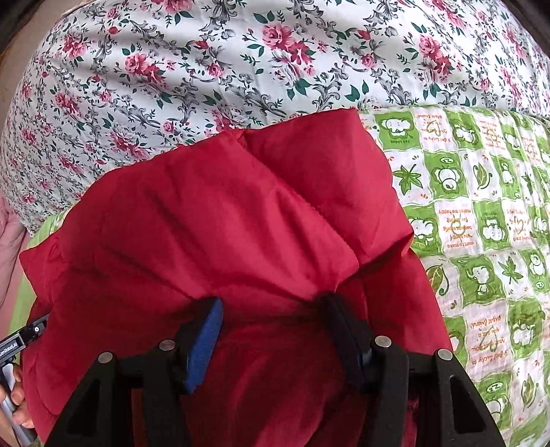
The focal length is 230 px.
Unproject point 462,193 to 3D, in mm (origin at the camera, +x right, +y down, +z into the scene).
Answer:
(158, -29, 139)

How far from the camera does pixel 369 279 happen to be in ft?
0.351

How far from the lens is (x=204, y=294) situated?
3.95 inches

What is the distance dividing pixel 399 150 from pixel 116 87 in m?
0.306

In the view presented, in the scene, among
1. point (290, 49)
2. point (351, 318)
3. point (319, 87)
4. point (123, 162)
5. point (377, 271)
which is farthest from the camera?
point (123, 162)

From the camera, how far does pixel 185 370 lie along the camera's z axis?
60 mm

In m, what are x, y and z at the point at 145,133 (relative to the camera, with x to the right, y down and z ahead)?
(-0.158, -0.115, 0.229)

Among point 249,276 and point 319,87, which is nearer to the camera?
point 249,276

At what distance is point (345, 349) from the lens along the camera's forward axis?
0.252 ft

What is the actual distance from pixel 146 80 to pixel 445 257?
31.8cm

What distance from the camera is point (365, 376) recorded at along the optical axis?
57mm

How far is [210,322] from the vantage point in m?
0.088

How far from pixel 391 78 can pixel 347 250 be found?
0.190 m

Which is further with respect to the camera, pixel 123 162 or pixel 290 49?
pixel 123 162

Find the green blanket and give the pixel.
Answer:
[488, 229]

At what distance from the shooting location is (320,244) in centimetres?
9.9

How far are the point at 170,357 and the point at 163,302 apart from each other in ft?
0.127

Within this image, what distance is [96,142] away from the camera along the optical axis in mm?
228
